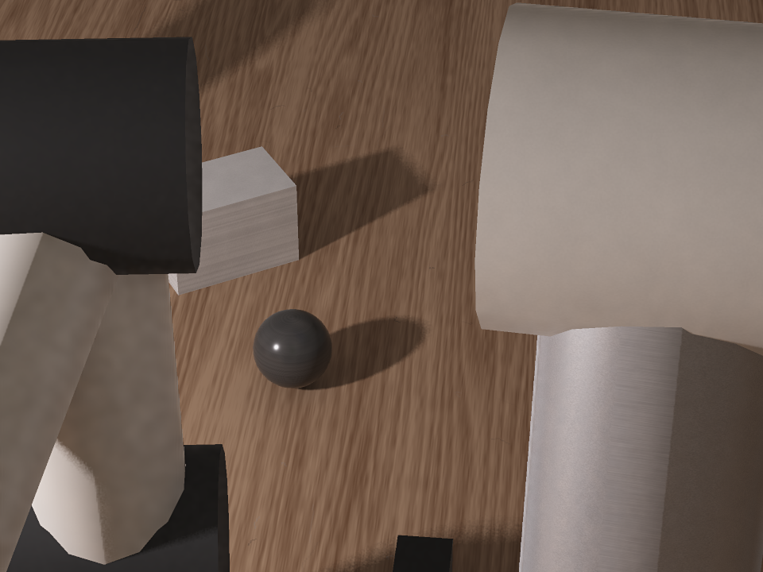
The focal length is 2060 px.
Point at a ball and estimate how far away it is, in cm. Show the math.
Pixel: (292, 348)
Edge pixels: (292, 309), (292, 388)
Size in pixels = 388 - 309 = 79 px
Real size: about 3.9 cm
Distance = focal length * real size / size in pixels = 2060 * 3.9 / 79 = 101.7 cm
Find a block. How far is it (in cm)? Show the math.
Pixel: (243, 220)
Edge pixels: (211, 160), (244, 275)
Size in pixels = sqrt((244 - 211)^2 + (275 - 160)^2) = 120 px
Real size: about 6.5 cm
Distance = focal length * real size / size in pixels = 2060 * 6.5 / 120 = 111.6 cm
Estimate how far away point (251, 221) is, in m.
1.10
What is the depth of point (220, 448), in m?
0.80
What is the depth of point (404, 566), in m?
0.90
